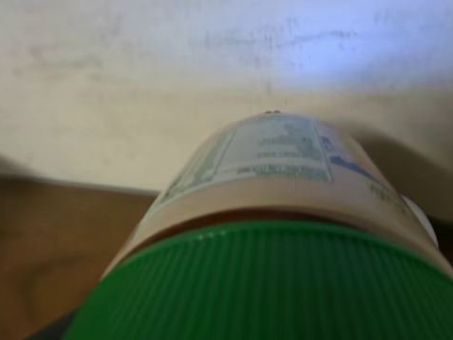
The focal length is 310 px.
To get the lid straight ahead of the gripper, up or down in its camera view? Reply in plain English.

I'd say up.

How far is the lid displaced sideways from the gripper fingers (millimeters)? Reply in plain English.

Around 3 mm to the right.

